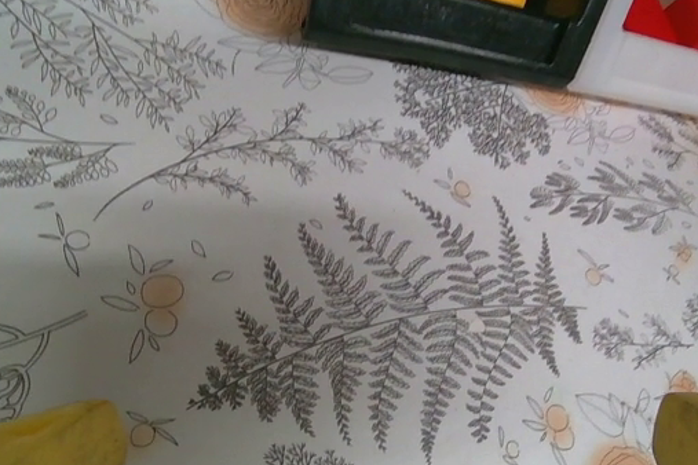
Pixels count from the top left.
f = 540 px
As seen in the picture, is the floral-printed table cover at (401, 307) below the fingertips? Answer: No.
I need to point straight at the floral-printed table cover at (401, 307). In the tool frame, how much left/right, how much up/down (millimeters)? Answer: Shift 7 millimeters to the right and 44 millimeters down.
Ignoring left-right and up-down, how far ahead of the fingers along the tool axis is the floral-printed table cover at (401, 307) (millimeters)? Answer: Something like 99 millimeters.
